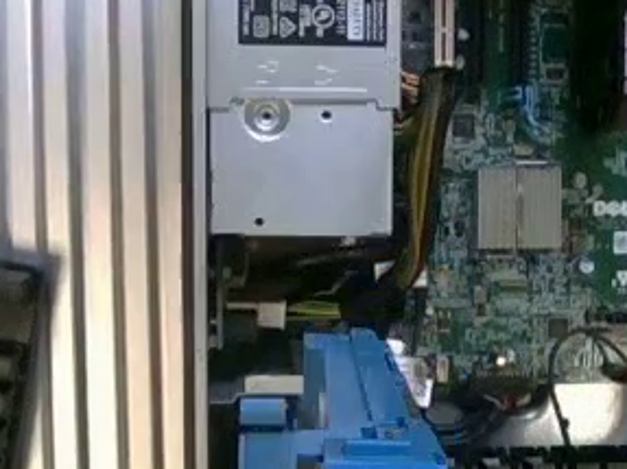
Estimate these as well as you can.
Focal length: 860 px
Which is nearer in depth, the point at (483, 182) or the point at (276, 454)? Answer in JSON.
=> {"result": "point at (276, 454)"}
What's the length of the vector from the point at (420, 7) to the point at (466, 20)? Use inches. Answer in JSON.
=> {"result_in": 1.0}
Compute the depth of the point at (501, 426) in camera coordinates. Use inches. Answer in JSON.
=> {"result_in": 18.2}
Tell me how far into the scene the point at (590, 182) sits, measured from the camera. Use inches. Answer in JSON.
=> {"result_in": 17.9}
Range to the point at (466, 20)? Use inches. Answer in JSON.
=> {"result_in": 17.5}
